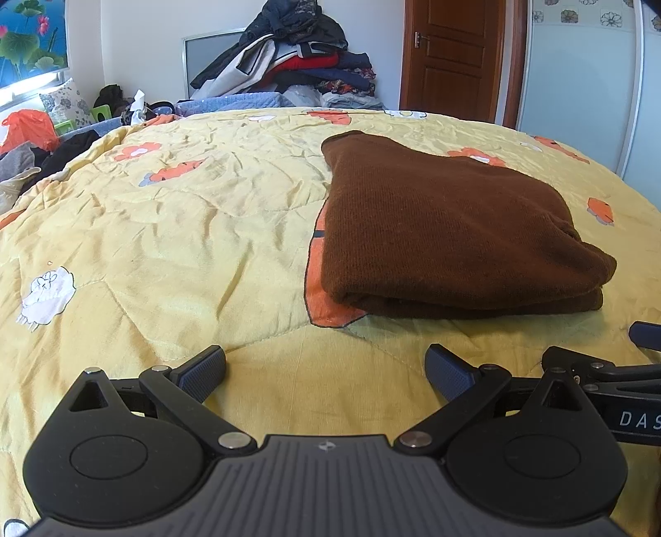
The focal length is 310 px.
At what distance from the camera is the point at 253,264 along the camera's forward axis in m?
0.208

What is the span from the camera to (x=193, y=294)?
0.185m

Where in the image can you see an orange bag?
(29,128)

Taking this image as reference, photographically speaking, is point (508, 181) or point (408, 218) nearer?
point (408, 218)

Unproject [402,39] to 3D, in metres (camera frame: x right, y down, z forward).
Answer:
(0.599, -1.860, 1.847)

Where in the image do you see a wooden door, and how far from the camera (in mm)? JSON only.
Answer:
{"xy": [450, 57], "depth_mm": 1904}

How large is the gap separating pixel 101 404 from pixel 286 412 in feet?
0.269

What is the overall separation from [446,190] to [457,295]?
8.7 cm

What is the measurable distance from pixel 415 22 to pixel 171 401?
2719 millimetres

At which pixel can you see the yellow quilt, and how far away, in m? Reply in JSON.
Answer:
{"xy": [173, 231], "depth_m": 0.240}

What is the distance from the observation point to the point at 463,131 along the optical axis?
21.93 inches

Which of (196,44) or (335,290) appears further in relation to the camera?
(196,44)

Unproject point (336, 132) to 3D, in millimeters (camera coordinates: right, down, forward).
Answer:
(19, -244, 485)

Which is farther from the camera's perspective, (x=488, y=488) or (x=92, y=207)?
(x=92, y=207)

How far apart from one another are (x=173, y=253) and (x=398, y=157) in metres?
0.219

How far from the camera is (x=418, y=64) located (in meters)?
1.962

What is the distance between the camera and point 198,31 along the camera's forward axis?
5.745 ft

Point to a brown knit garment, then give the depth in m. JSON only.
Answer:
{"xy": [446, 223], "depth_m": 0.167}

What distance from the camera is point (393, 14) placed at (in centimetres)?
171.3

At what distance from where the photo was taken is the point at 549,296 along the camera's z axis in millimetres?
143

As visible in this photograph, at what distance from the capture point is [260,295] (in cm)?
18.6
